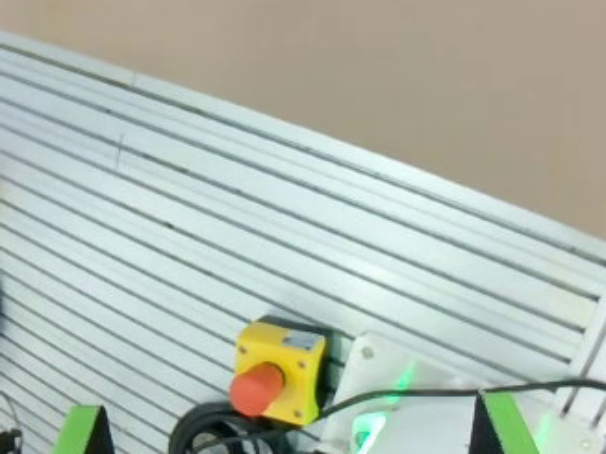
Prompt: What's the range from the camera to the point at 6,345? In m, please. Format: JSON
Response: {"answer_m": 0.818}

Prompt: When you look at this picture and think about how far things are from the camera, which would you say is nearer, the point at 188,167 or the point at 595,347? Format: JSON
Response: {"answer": "point at 595,347"}

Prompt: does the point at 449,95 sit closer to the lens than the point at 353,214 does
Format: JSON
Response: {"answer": true}

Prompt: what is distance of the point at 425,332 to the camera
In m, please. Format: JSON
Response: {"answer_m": 0.577}

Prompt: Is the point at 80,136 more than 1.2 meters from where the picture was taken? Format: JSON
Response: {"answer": false}

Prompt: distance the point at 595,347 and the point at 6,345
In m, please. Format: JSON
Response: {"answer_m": 0.703}

